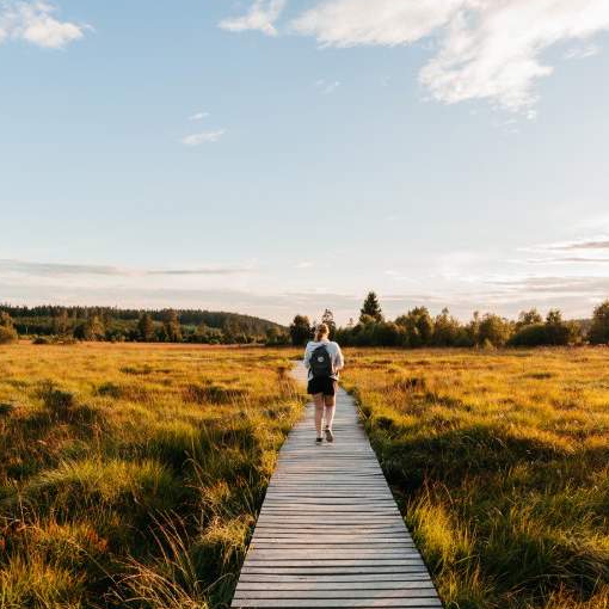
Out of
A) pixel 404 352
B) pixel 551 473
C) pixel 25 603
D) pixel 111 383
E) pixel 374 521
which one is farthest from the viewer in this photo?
pixel 404 352

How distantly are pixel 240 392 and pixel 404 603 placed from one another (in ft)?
42.1

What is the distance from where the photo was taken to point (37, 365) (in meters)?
28.8

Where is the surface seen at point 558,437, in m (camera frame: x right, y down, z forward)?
(5.01, 2.66, 9.99)

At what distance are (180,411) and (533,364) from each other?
2019 cm

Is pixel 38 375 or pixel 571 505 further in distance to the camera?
pixel 38 375

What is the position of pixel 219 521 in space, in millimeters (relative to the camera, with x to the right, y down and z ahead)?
(-1078, 2777, 6524)

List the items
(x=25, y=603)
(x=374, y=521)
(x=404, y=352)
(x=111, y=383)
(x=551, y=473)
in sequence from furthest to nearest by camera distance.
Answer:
1. (x=404, y=352)
2. (x=111, y=383)
3. (x=551, y=473)
4. (x=374, y=521)
5. (x=25, y=603)

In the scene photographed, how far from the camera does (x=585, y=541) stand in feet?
19.3

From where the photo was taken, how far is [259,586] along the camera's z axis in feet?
16.2

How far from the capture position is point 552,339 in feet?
187

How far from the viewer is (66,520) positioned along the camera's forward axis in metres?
7.13

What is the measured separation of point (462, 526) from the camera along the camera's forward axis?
648 cm

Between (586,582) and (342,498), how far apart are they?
10.4ft

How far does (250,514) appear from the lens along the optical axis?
22.6 feet

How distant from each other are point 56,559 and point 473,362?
27630mm

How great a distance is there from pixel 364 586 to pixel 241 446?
17.7 ft

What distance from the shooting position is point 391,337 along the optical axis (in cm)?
6678

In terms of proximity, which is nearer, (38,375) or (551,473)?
(551,473)

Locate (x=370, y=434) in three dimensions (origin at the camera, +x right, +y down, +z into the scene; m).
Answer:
(1.48, 2.91, 11.34)

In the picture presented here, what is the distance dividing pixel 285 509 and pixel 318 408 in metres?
4.25

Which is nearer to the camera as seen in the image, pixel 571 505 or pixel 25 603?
pixel 25 603

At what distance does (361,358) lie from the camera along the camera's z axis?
36.7m
